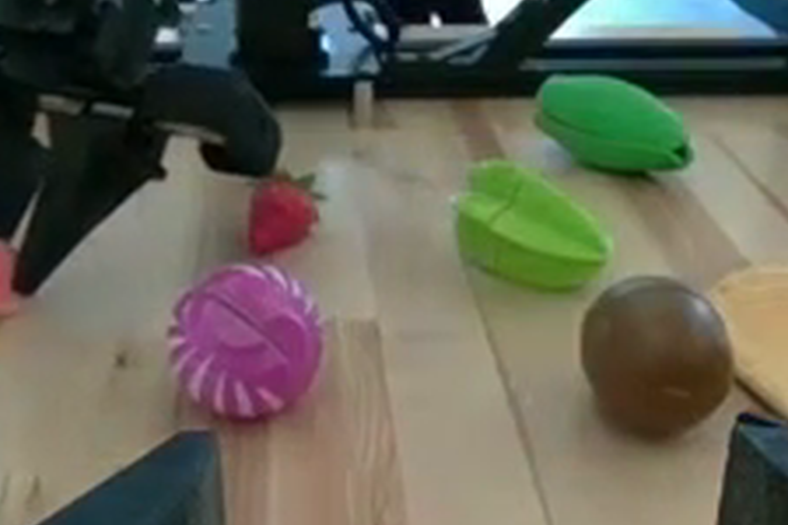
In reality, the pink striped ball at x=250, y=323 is 0.053 m wide.
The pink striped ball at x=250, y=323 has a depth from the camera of 0.392 m.
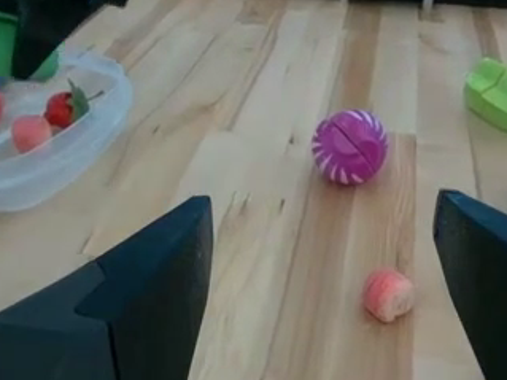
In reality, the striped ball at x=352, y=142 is 0.054 m wide.
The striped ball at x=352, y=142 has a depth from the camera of 0.367 m.
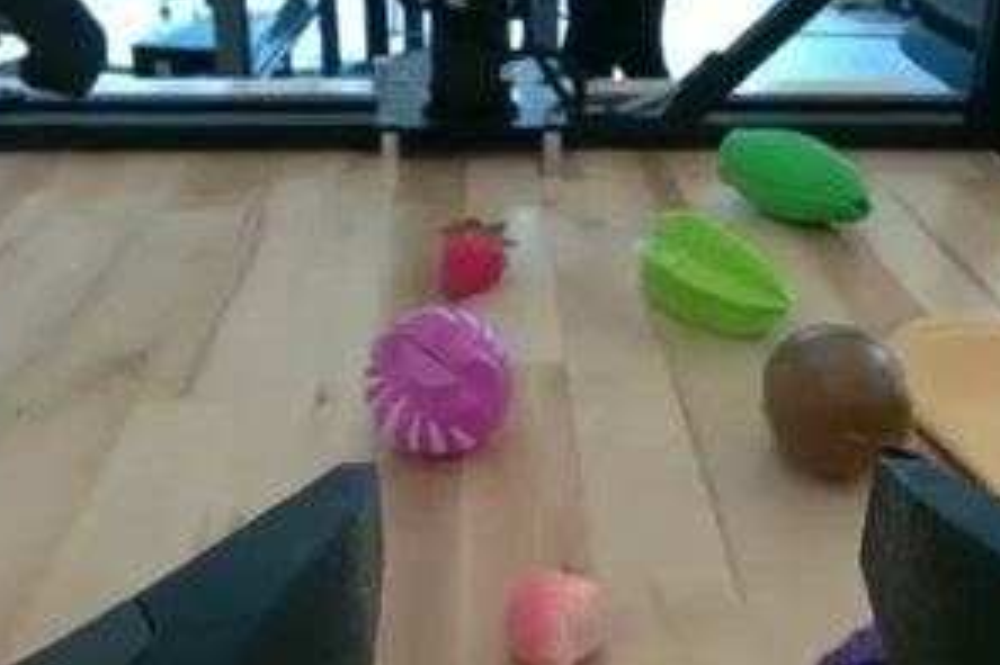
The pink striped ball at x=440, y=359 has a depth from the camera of 0.394 m.
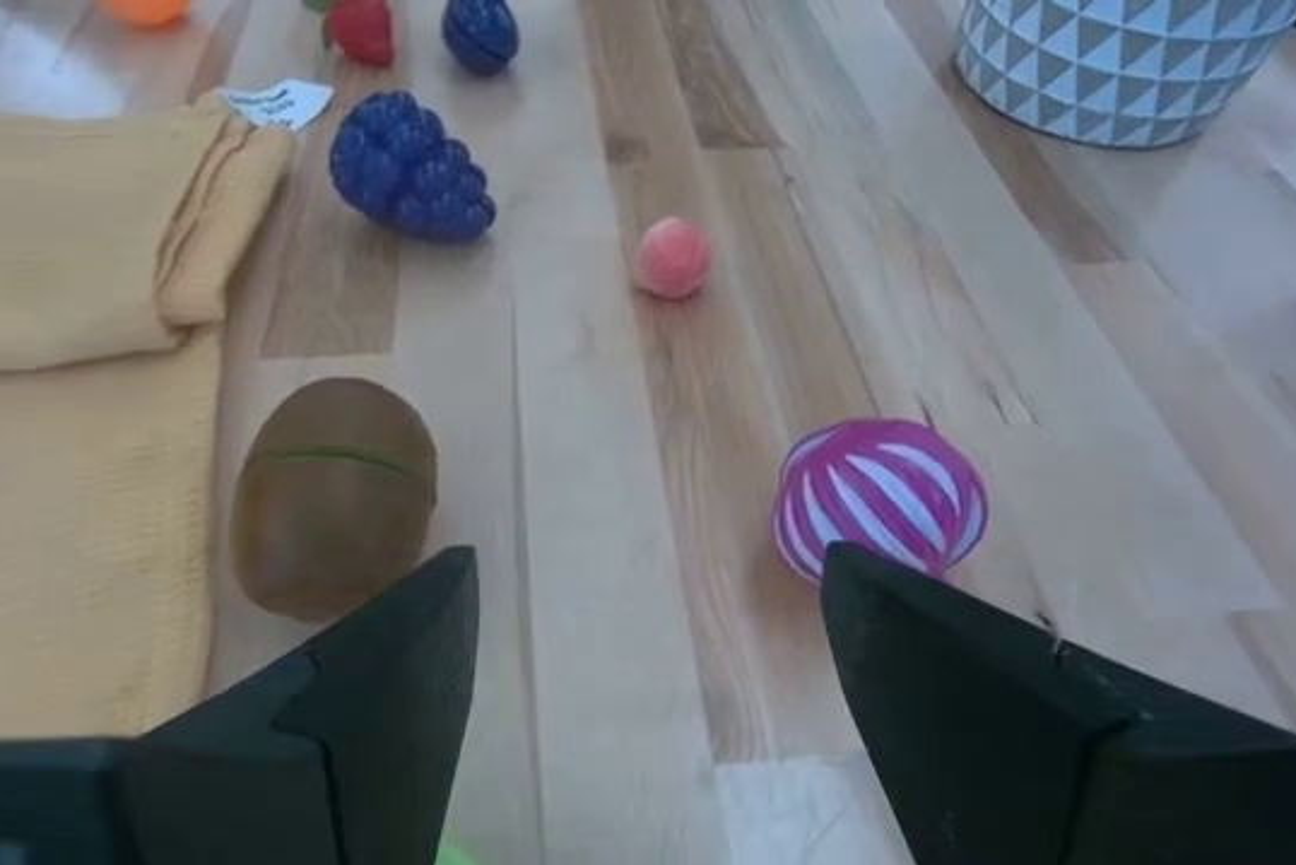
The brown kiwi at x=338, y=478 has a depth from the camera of 0.191 m.
